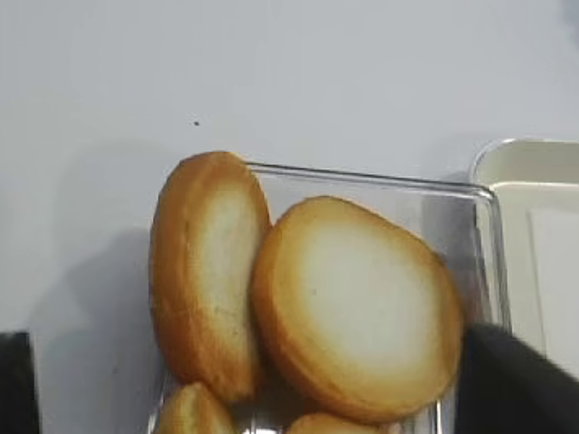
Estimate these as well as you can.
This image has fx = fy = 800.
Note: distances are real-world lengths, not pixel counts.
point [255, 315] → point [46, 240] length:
4.7 in
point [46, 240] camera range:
14.4 in
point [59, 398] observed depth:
13.1 in
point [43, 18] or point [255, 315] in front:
Point [255, 315]
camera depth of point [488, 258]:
14.5 in
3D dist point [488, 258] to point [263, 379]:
4.8 in
